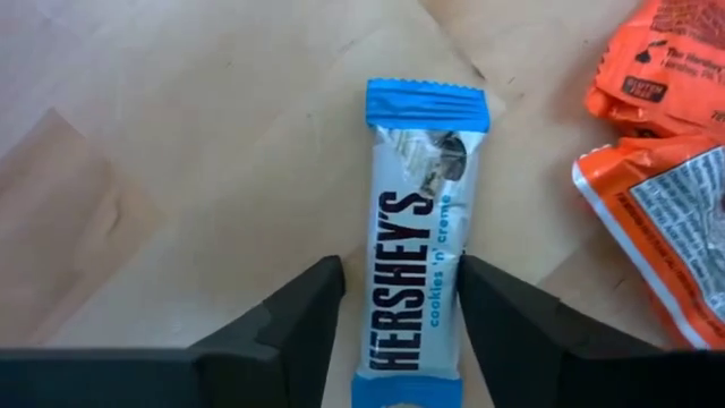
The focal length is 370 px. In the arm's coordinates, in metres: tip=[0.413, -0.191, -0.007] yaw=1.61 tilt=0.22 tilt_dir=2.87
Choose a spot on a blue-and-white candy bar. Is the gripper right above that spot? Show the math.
Blue-and-white candy bar: pixel (423, 171)
Going straight down, the gripper lands at: (399, 271)
Gap right in the image ≈ 0.004 m
Gap up in the image ≈ 0.030 m
Image right, in the arm's axes = (cos(yaw), sin(yaw)) = (cos(1.61), sin(1.61)) = (-0.039, 0.999)
Image up, in the arm's axes = (-sin(yaw), cos(yaw)) = (-0.999, -0.039)
Move = gap right * image right + gap up * image up = 0.004 * (-0.039, 0.999) + 0.030 * (-0.999, -0.039) = (-0.030, 0.003) m
Goal = tip + move = (0.413, -0.191) + (-0.030, 0.003) = (0.383, -0.188) m
Distance to move = sqrt((-0.030)^2 + 0.003^2) = 0.030 m
Lined up (within 0.02 m)? 0.030 >= 0.02, so no
